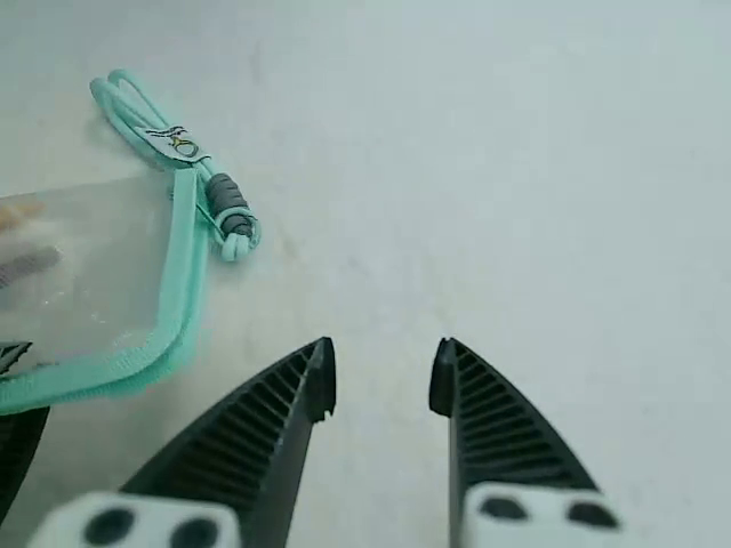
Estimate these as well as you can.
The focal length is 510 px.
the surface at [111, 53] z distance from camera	12.7 inches
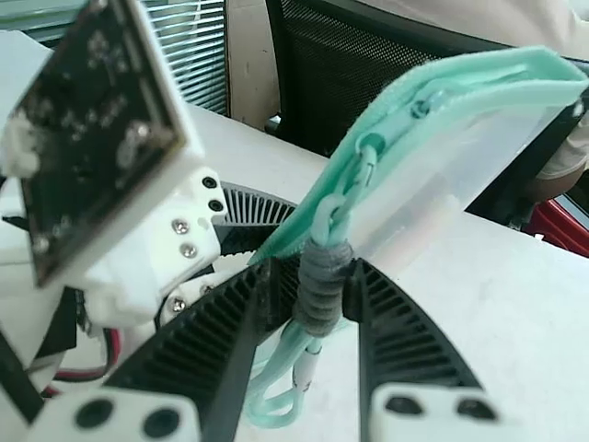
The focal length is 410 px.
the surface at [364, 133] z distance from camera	4.5 inches
